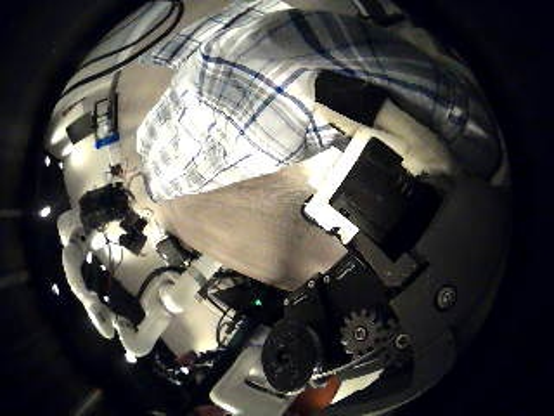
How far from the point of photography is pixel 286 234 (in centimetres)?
18.5

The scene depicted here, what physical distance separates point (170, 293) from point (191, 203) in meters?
0.378

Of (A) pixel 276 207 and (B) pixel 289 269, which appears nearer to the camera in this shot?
(A) pixel 276 207

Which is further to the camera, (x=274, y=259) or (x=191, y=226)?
(x=191, y=226)

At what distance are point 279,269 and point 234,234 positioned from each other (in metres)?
0.112

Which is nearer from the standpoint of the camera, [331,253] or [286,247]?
[331,253]

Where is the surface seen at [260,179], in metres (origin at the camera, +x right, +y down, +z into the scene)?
(-0.014, -0.031, 0.159)

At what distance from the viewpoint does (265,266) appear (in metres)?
0.255

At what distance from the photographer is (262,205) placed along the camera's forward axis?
7.06 inches

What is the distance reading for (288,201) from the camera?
157mm

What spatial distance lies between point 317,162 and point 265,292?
539 millimetres

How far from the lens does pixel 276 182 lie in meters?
0.152

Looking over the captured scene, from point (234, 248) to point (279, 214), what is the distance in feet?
0.543

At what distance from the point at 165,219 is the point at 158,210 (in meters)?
0.061

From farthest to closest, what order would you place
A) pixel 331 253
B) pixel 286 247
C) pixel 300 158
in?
pixel 286 247 > pixel 331 253 > pixel 300 158

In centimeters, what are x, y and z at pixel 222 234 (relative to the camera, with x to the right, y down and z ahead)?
(-11.0, 6.7, 27.3)

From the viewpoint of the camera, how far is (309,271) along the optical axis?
0.668 feet

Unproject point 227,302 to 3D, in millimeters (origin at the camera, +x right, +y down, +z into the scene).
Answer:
(-188, 412, 450)

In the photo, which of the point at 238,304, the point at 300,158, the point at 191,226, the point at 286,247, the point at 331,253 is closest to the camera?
the point at 300,158

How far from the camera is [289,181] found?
0.469 feet

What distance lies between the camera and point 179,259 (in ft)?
4.709

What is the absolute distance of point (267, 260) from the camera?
0.243 m

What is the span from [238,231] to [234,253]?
0.091 m
